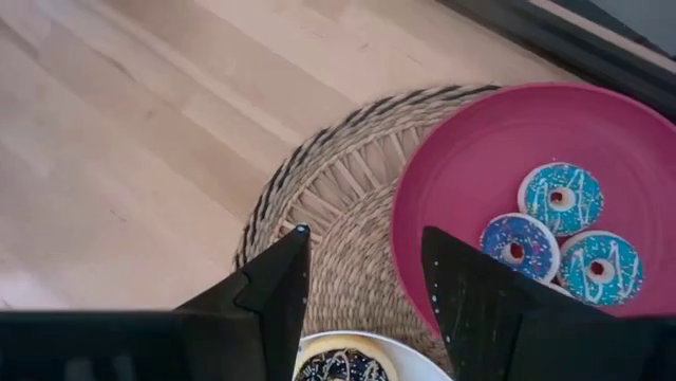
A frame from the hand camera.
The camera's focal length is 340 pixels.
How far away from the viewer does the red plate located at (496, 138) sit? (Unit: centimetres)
24.1 centimeters

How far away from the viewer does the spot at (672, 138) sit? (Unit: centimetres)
20.7 centimeters

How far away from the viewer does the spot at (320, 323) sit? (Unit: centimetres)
28.2 centimeters

